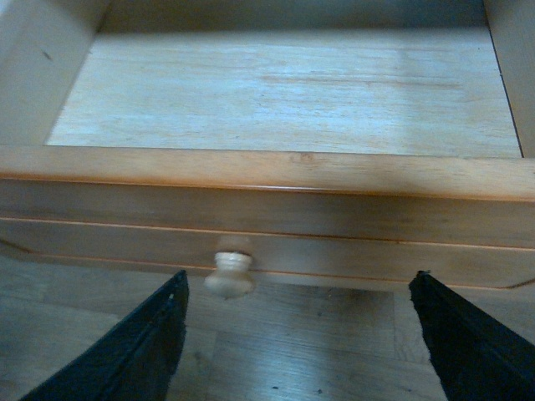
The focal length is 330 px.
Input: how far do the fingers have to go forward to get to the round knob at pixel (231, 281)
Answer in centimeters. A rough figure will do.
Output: Roughly 4 centimeters
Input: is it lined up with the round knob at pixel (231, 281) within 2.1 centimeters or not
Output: No
